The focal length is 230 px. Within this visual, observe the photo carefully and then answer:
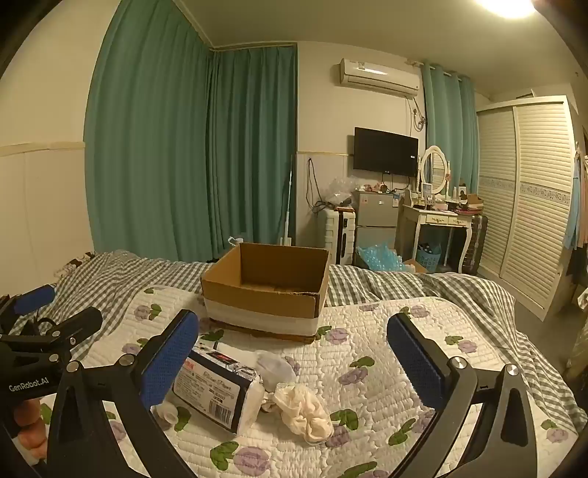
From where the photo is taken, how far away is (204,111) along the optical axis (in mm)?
1828

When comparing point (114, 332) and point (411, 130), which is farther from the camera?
point (411, 130)

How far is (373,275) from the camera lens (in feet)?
2.09

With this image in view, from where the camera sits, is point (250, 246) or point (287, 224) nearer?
point (250, 246)

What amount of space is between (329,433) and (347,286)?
15.12 inches

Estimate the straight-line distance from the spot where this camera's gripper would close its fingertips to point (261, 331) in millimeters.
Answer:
300

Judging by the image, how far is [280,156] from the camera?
6.978 feet

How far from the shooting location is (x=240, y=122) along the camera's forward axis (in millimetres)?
2006

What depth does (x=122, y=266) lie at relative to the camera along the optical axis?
57.5cm

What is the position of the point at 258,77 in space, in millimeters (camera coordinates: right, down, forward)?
(-363, -1746, 1844)

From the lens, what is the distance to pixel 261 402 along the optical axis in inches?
9.60

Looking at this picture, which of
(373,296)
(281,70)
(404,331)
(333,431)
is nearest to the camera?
(404,331)

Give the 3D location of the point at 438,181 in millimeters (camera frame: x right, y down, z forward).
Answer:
(1541, -693, 1996)

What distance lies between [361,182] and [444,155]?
40.94 inches

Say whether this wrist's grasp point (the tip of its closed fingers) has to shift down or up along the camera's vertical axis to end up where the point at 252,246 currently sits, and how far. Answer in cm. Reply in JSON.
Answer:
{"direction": "up", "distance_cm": 3.8}

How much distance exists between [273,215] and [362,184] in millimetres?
949

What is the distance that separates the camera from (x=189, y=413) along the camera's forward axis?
9.15 inches

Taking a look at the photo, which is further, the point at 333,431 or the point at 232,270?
the point at 232,270

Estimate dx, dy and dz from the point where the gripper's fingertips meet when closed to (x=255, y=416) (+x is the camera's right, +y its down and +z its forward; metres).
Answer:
(-0.050, 0.177, 0.096)

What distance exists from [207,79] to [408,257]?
2728 millimetres

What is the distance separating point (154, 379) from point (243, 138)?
7.670 ft

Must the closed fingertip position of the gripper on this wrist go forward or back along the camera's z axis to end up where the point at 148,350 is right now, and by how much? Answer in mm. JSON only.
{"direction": "back", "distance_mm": 62}

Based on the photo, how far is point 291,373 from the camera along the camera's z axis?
11.39 inches

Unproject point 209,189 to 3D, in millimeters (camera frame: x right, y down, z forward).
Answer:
(-845, -570, 2117)

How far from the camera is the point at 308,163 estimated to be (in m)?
2.09

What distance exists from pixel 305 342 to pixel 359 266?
149.1cm

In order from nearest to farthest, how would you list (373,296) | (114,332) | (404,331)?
(404,331), (114,332), (373,296)
